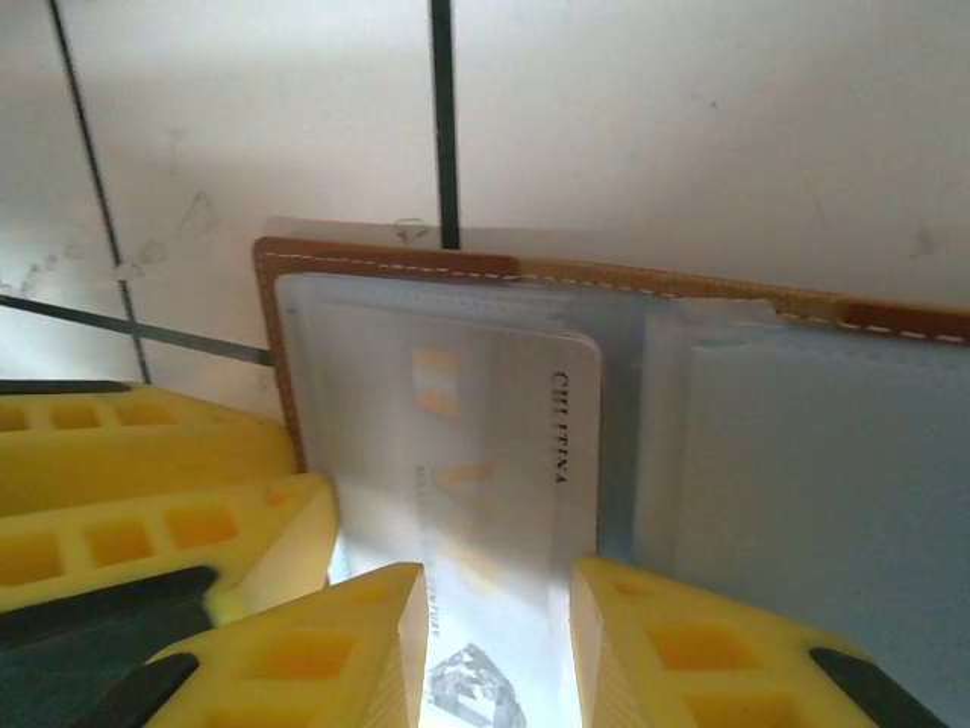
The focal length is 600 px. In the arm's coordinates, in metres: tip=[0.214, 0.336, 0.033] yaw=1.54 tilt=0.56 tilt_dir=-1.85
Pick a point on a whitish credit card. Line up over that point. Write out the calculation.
Whitish credit card: pixel (456, 448)
Going straight down, the gripper lands at: (543, 538)
Error right in the image ≈ -0.017 m
Error up in the image ≈ 0.013 m
Image right, in the arm's axes = (cos(yaw), sin(yaw)) = (cos(1.54), sin(1.54)) = (0.031, 1.000)
Image up, in the arm's axes = (-sin(yaw), cos(yaw)) = (-1.000, 0.031)
Move = error right * image right + error up * image up = -0.017 * (0.031, 1.000) + 0.013 * (-1.000, 0.031) = (-0.014, -0.017) m
New position = tip + move = (0.214, 0.336) + (-0.014, -0.017) = (0.200, 0.319) m
Distance to move = sqrt((-0.014)^2 + (-0.017)^2) = 0.022 m
Lined up to begin with (within 0.02 m)? 0.022 >= 0.02, so no
